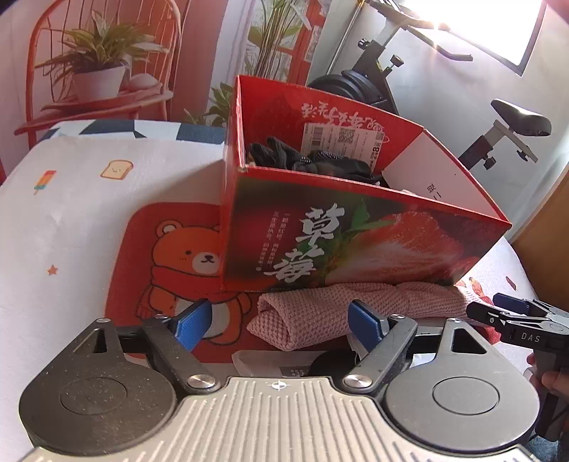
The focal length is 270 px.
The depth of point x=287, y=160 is 26.6 cm.
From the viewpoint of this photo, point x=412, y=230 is 19.6 cm away.
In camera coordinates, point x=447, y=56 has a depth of 76.9 cm.
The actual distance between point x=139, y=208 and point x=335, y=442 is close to 29.5 cm.
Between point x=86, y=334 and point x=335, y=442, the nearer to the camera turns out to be point x=335, y=442.
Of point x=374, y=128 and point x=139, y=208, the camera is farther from point x=374, y=128.
